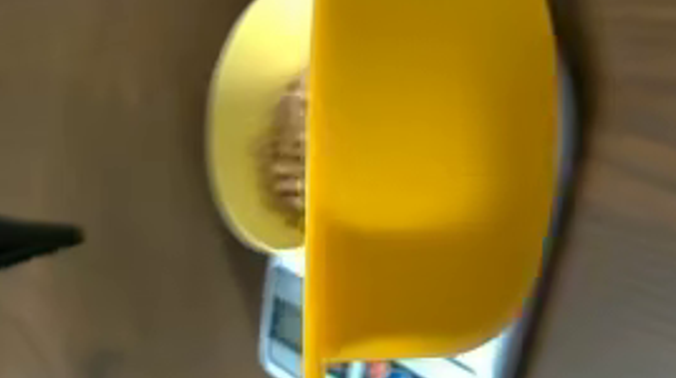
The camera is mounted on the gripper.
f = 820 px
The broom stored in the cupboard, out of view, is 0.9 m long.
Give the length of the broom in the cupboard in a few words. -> 0.9 m
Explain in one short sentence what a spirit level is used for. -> A spirit level is used to check whether a surface is perfectly horizontal or vertical.
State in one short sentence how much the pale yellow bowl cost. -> The photo doesn't show what the bowl cost, so I can't tell.
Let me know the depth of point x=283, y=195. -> It's about 0.381 m away.
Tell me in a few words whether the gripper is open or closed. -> Can't tell from this view
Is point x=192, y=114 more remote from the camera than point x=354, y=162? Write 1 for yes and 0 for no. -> 1
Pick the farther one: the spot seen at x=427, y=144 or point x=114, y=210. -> It's point x=114, y=210.
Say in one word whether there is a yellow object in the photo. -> Yes
